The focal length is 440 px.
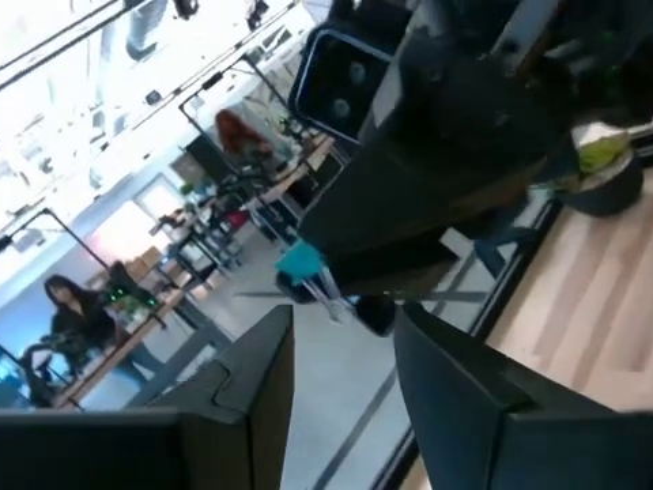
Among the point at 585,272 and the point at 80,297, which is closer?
the point at 585,272

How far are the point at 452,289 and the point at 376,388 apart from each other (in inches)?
25.58

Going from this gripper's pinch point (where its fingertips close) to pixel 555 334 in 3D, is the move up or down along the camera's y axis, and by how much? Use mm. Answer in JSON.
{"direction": "down", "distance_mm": 80}

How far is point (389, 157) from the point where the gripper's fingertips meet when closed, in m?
0.044

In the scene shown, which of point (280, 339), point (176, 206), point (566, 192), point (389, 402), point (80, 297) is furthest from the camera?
point (176, 206)

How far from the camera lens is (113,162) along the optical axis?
4.468 m

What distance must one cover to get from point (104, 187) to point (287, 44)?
8.026 ft

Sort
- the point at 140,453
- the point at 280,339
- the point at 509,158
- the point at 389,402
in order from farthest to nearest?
1. the point at 389,402
2. the point at 509,158
3. the point at 280,339
4. the point at 140,453

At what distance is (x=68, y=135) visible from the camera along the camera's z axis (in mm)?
4220

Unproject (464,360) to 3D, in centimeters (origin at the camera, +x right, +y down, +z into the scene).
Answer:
(2.3, 2.0, 7.6)

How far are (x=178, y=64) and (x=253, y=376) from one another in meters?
5.061

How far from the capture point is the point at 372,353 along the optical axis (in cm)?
245.2

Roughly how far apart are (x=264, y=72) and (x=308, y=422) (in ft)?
11.848

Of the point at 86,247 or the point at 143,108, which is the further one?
the point at 143,108

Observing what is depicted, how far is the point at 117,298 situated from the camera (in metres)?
3.137

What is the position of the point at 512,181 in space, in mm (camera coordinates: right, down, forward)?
(50, -17, 120)

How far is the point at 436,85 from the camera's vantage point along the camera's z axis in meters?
0.121

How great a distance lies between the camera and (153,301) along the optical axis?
10.223 ft

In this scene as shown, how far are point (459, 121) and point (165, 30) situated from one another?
16.427ft

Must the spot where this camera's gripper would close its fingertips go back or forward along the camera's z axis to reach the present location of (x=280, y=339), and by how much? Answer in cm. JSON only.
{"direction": "back", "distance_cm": 2.6}

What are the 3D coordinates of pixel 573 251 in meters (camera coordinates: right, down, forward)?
(0.322, 0.008, 0.584)

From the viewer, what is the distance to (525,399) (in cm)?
6.2

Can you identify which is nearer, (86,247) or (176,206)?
(86,247)

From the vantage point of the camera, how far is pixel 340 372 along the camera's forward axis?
2522mm

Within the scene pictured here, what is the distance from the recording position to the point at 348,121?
18.3cm

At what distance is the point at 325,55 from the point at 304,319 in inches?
132.96

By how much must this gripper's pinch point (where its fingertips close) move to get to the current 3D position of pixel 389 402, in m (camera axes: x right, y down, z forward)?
(0.283, 0.707, 1.929)
